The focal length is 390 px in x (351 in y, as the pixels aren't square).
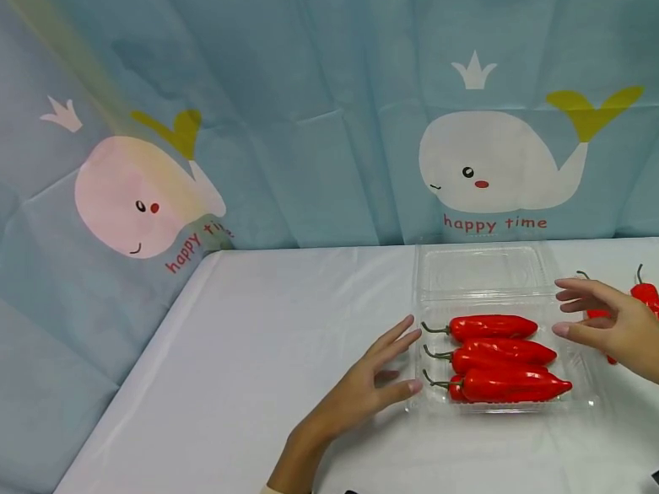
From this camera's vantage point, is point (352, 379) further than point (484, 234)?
No

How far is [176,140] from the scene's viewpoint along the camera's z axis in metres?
0.636

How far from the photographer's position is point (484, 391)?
426mm

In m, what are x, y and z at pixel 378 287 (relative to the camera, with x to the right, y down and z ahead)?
(0.085, 0.078, 0.677)

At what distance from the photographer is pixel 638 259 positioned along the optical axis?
562 millimetres

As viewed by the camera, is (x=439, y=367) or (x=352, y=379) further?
(x=439, y=367)

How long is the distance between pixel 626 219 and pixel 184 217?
2.607 ft

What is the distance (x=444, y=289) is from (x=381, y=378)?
18.5 cm

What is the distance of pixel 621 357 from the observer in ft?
1.099

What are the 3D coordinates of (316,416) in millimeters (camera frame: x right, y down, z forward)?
(-11, 206, 451)

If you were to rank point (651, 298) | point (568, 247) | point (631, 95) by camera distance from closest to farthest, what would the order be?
point (631, 95) → point (651, 298) → point (568, 247)

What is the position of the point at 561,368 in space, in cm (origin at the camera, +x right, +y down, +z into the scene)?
(30.2, 18.1, 47.0)

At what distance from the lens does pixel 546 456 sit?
1.379 feet

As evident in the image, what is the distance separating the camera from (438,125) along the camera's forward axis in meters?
0.540

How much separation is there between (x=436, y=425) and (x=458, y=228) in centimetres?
36.1

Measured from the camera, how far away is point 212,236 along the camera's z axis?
2.768 feet

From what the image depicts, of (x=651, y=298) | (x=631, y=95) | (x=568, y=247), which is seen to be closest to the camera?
(x=631, y=95)

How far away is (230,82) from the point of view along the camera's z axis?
21.53 inches

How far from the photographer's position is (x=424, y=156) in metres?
0.589

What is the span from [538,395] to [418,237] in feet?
1.226

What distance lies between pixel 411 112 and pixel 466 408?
45.0 cm

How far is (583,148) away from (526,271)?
0.240 meters

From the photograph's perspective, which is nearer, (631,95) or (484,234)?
(631,95)
